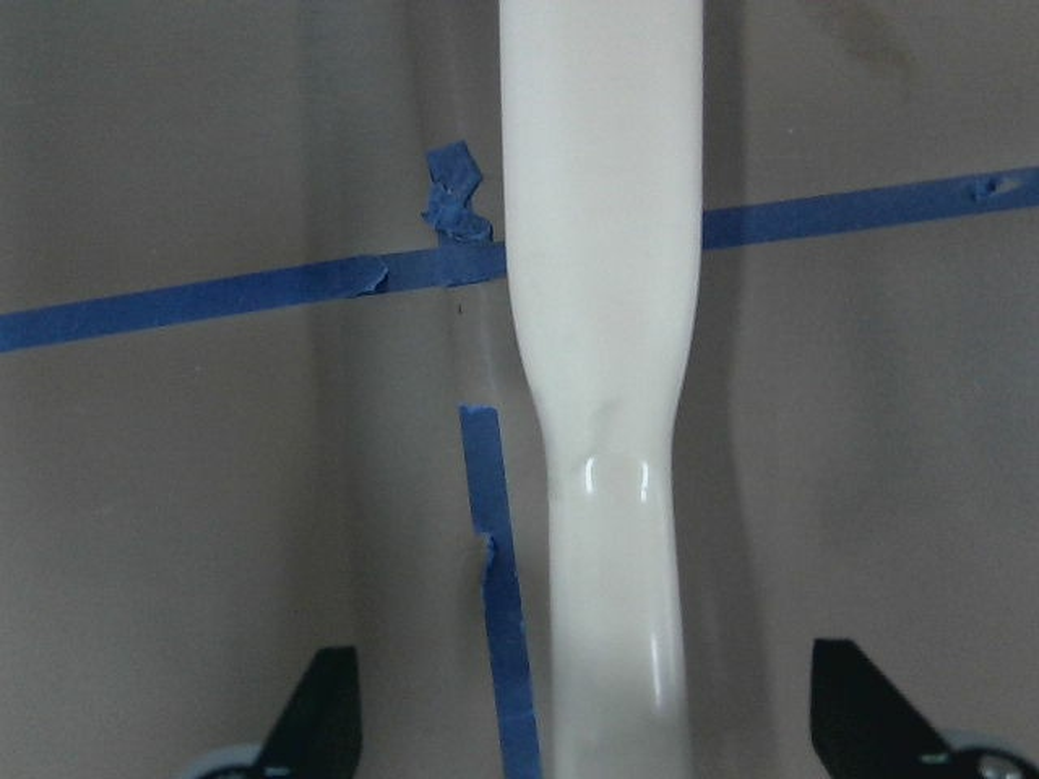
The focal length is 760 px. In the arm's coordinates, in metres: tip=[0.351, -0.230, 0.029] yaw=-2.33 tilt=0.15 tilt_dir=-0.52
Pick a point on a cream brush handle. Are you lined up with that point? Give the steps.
Cream brush handle: at (601, 323)
Spot straight below the gripper: (578, 661)
Offset right in the image ≈ 0.006 m
Offset up in the image ≈ 0.069 m
Image right, in the arm's axes = (cos(yaw), sin(yaw)) = (cos(-2.33), sin(-2.33)) = (-0.688, -0.725)
Image up, in the arm's axes = (-sin(yaw), cos(yaw)) = (0.725, -0.688)
Move = offset right × image right + offset up × image up = 0.006 × (-0.688, -0.725) + 0.069 × (0.725, -0.688) = (0.046, -0.052) m
Target = tip + move = (0.351, -0.230) + (0.046, -0.052) = (0.397, -0.282) m
Distance to move = √(0.046² + (-0.052)²) = 0.069 m
Lined up (within 0.02 m)? 0.069 ≥ 0.02, so no
